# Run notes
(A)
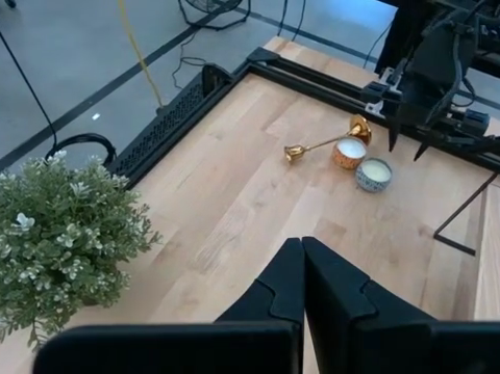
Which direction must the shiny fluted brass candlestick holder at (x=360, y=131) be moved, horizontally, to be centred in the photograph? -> Left
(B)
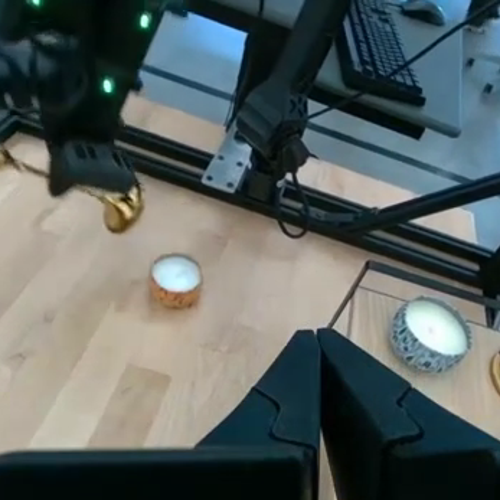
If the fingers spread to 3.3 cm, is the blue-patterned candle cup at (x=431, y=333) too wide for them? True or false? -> True
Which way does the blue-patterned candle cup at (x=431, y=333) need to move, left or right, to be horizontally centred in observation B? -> Left
